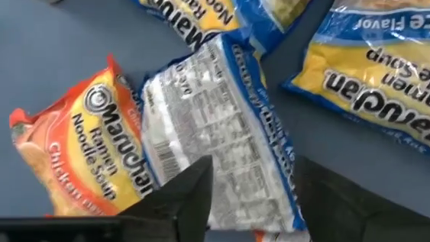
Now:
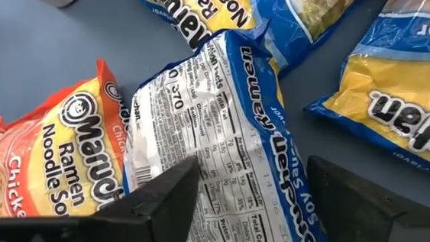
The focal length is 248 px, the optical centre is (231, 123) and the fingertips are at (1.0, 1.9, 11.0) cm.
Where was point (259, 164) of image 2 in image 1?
[255, 130]
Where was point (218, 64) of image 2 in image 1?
[217, 60]
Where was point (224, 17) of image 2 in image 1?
[212, 18]
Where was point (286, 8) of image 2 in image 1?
[262, 8]
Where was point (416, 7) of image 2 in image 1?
[354, 5]
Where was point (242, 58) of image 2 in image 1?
[234, 54]
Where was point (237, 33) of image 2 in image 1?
[229, 36]
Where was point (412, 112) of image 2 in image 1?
[352, 84]
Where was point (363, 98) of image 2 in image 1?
[320, 76]
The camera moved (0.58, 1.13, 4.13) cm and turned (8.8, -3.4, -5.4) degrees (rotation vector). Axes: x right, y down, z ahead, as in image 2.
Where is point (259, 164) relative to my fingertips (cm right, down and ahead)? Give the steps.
Match in image 1: (255, 130)
Lens distortion: small
Without the rotation = (255, 130) rotated by (-8.8, 3.4, 5.4) degrees = (268, 172)
Shift in x = 268 - 259 = 9 px, too small to triangulate
Depth ≈ 10.0 cm
Right of the camera = (x - centre x) · depth / focal length = (259 - 231) · 10.0 / 248 = 1.1 cm
Down from the camera = (y - centre y) · depth / focal length = (164 - 123) · 10.0 / 248 = 1.7 cm
From the fingertips = (right, down, depth) - fingertips = (1.1, 1.7, 10.0) - (1.0, 1.9, 11.0) = (0.1, -0.2, -1.0) cm
Would the fingertips close on that exact spot? yes
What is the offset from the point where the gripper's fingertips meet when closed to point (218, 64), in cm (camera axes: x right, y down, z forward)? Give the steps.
Match in image 1: (217, 60)
Lens distortion: small
Without the rotation = (217, 60) rotated by (-8.8, 3.4, 5.4) degrees = (236, 99)
Shift in y = 99 - 64 = 35 px
Pixels from centre = 99 - 123 = -24 px
Depth = (focal length · move down - pixels from centre · move ahead) / shift = (248 · 1.13 - (-24) · 4.13) / 35 = (280.24 - (-99.12)) / 35 = 379.36 / 35 = 10.8 cm
Right of the camera = (x - centre x) · depth / focal length = (218 - 231) · 10.8 / 248 = -0.6 cm
Down from the camera = (y - centre y) · depth / focal length = (64 - 123) · 10.8 / 248 = -2.6 cm
From the fingertips = (right, down, depth) - fingertips = (-0.6, -2.6, 10.8) - (1.0, 1.9, 11.0) = (-1.6, -4.5, -0.2) cm
Would the fingertips close on that exact spot? no
